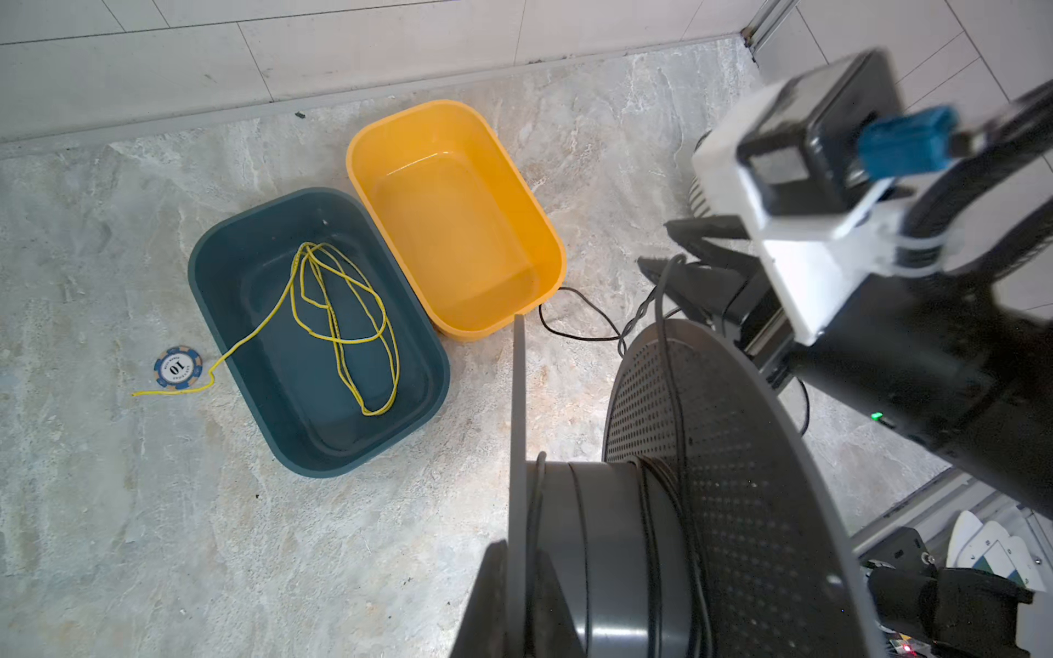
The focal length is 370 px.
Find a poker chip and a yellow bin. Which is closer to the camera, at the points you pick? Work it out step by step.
Poker chip: pixel (177, 366), depth ≈ 36.0 cm
Yellow bin: pixel (444, 193), depth ≈ 45.3 cm
Comparison: 36.0 < 45.3
Closer to the camera: poker chip
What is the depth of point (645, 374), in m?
0.152
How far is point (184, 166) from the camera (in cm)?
40.5
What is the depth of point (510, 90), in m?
0.512
